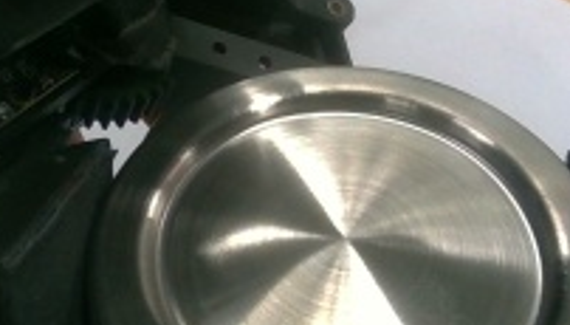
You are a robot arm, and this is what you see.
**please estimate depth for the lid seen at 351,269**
7.8 cm

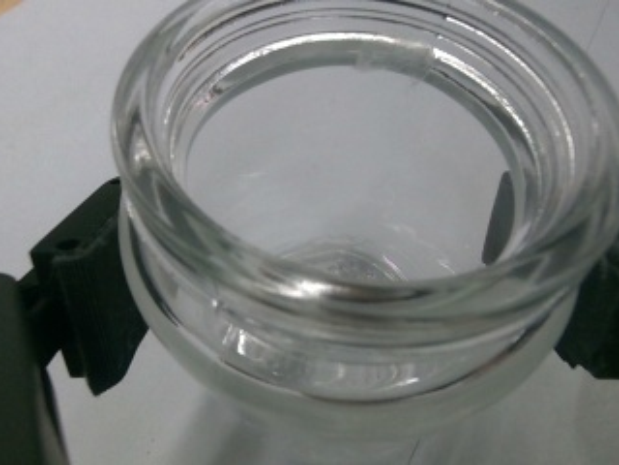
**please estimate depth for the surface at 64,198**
17.8 cm

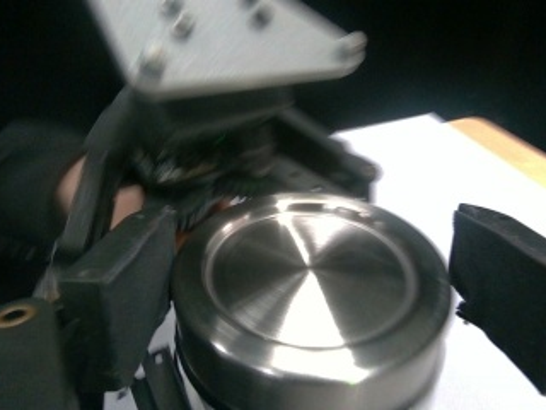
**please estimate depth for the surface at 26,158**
22.7 cm

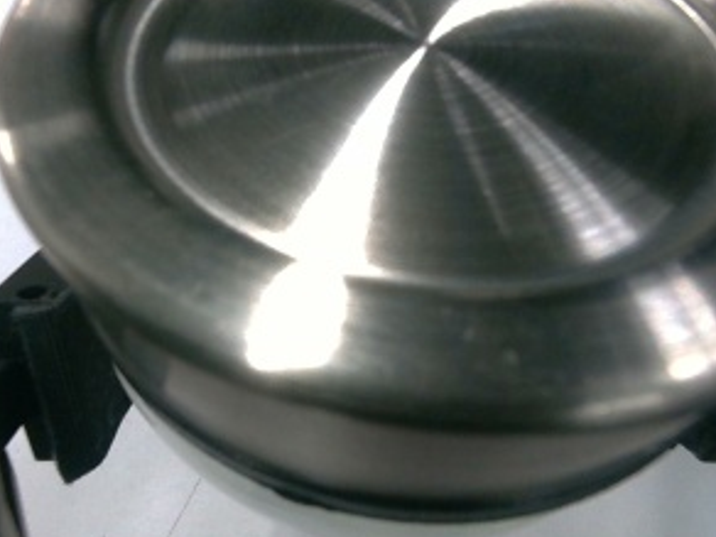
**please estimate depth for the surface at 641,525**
20.0 cm

